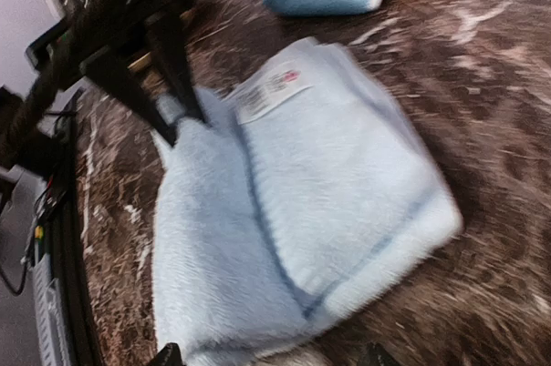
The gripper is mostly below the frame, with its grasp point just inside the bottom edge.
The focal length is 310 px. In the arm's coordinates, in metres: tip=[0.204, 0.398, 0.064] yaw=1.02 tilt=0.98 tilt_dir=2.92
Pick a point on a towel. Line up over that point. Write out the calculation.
Towel: at (302, 200)
Where the gripper would land: (318, 355)
Offset right in the image: about 0.005 m (as if seen from straight overhead; perspective puts the point's pixel left of the landing spot)
Offset up in the image: about 0.066 m
Image right, in the arm's axes = (cos(yaw), sin(yaw)) = (cos(1.02), sin(1.02)) = (0.523, 0.852)
Image up, in the arm's axes = (-sin(yaw), cos(yaw)) = (-0.852, 0.523)
Move = offset right * image right + offset up * image up = 0.005 * (0.523, 0.852) + 0.066 * (-0.852, 0.523) = (-0.054, 0.039) m
New position = tip + move = (0.204, 0.398) + (-0.054, 0.039) = (0.150, 0.437) m
Length of the move = sqrt((-0.054)^2 + 0.039^2) = 0.067 m
Lined up before the move (within 0.02 m)? 0.067 >= 0.02, so no
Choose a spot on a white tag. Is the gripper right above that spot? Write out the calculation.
White tag: at (284, 80)
Where the gripper would land: (318, 355)
Offset right in the image: about -0.004 m
Offset up in the image: about 0.155 m
Image right, in the arm's axes = (cos(yaw), sin(yaw)) = (cos(1.02), sin(1.02)) = (0.523, 0.852)
Image up, in the arm's axes = (-sin(yaw), cos(yaw)) = (-0.852, 0.523)
Move = offset right * image right + offset up * image up = -0.004 * (0.523, 0.852) + 0.155 * (-0.852, 0.523) = (-0.134, 0.078) m
New position = tip + move = (0.204, 0.398) + (-0.134, 0.078) = (0.070, 0.476) m
Length of the move = sqrt((-0.134)^2 + 0.078^2) = 0.155 m
Lined up (within 0.02 m)? 0.155 >= 0.02, so no
